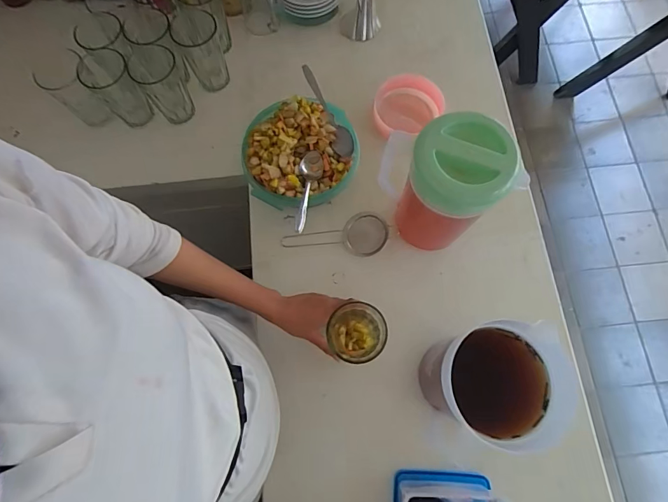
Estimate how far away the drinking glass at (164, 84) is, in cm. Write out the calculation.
Opposite edges: (135, 45), (193, 115)
Physical span across the view ~ 16.0 cm
Span in pixels = sqrt((193 - 135)**2 + (115 - 45)**2) = 91 px
Focal length ~ 390 px
Depth = focal length * physical span / span in pixels = 390 * 16.0 / 91 = 68.6 cm
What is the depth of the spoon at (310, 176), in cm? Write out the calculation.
Opposite edges: (306, 153), (302, 232)
Physical span across the view ~ 12.6 cm
Span in pixels = sqrt((306 - 302)**2 + (232 - 153)**2) = 79 px
Depth = focal length * physical span / span in pixels = 390 * 12.6 / 79 = 62.2 cm
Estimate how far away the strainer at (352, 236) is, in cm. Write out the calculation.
Opposite edges: (281, 239), (388, 238)
Physical span across the view ~ 18.2 cm
Span in pixels = sqrt((388 - 281)**2 + (239 - 238)**2) = 107 px
Depth = focal length * physical span / span in pixels = 390 * 18.2 / 107 = 66.3 cm
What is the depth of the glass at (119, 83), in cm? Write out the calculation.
Opposite edges: (85, 55), (153, 117)
Physical span across the view ~ 16.1 cm
Span in pixels = sqrt((153 - 85)**2 + (117 - 55)**2) = 92 px
Depth = focal length * physical span / span in pixels = 390 * 16.1 / 92 = 68.3 cm
